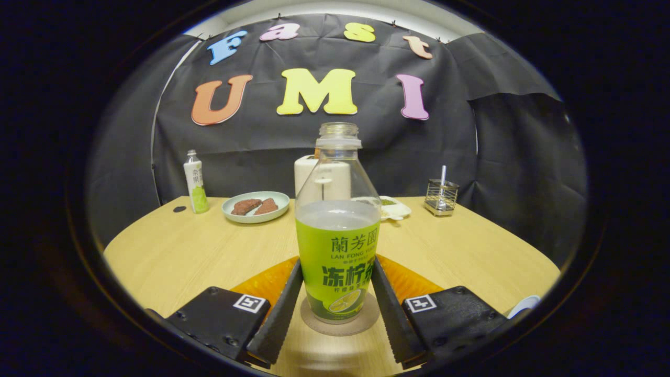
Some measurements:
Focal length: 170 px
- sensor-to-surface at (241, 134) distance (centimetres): 54.4
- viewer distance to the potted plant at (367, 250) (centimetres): potted plant not visible
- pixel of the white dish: (395, 208)
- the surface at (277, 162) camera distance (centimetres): 60.0
